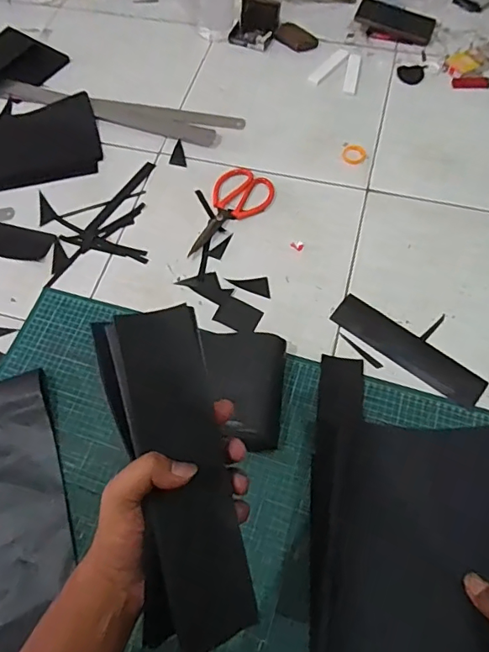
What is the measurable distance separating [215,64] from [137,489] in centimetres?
100.4

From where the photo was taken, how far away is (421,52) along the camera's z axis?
1.058 m

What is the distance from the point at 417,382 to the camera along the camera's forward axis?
72.9cm

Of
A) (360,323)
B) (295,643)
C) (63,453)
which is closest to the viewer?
(295,643)

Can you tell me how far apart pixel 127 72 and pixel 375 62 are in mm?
533

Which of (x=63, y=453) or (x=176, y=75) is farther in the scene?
(x=176, y=75)

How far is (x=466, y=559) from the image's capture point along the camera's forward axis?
0.463 m

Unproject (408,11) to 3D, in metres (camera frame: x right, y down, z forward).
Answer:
(0.367, -0.703, 1.104)

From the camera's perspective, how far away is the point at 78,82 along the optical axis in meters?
1.043

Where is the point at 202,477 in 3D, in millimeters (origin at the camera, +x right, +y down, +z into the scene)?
(-31, 109, 359)

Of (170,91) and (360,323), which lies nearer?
(360,323)

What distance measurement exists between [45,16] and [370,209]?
0.924 m

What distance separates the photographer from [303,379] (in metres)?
0.734

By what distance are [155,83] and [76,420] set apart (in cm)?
74.0

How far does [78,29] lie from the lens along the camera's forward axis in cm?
113.9

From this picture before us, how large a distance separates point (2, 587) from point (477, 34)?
1.333 meters

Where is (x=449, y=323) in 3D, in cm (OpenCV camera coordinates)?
(31.6, -0.4, 77.5)

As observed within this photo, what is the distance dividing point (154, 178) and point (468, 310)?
594mm

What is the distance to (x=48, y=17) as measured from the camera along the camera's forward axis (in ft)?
3.810

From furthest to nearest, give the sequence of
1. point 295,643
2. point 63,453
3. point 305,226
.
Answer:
point 305,226 → point 63,453 → point 295,643

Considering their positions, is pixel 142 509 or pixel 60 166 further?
pixel 60 166

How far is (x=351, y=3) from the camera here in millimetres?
1144

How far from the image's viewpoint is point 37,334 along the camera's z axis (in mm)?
783
